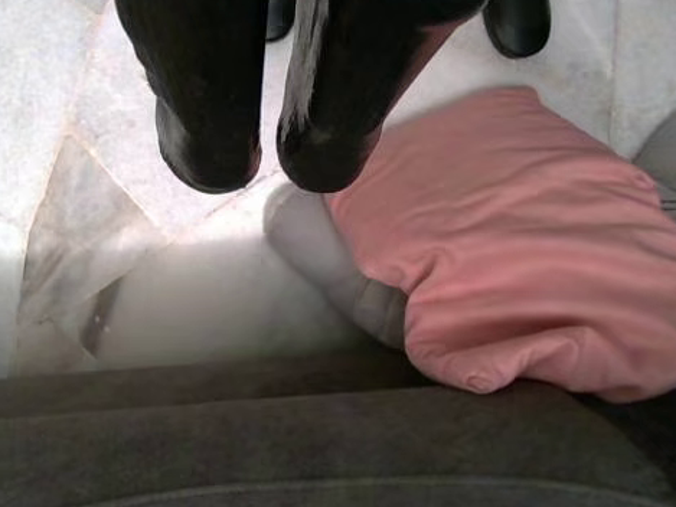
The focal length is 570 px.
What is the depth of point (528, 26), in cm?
61.3
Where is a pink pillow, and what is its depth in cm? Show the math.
Position in the image: (536, 254)
Edges: (406, 330), (654, 193)
Size in the image = sqrt((654 - 406)^2 + (330 - 193)^2) = 283 px
Real size: about 23.0 cm
Distance = focal length * real size / size in the image = 570 * 23.0 / 283 = 46.3 cm
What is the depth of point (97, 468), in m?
0.356
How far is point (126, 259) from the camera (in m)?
0.670
